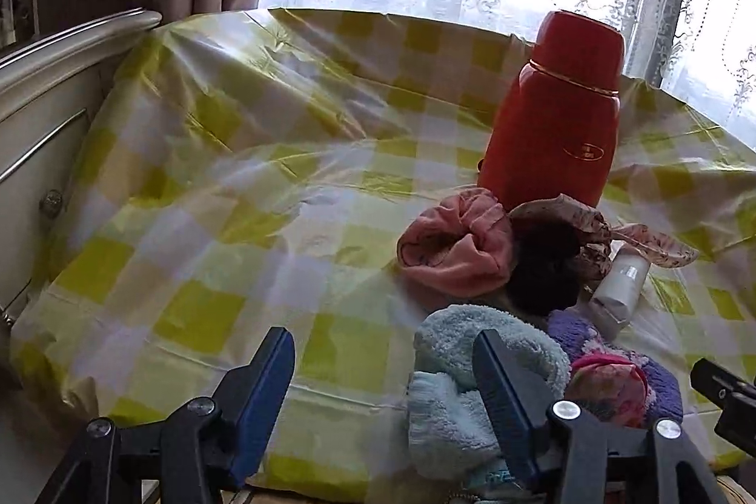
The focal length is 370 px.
Scanning the photo from its right edge to its left, does the centre come before or after the red flask?
(A) after (B) before
Answer: A
After spinning the image a half circle, would the red flask lie right or left of centre?
(A) right (B) left
Answer: B
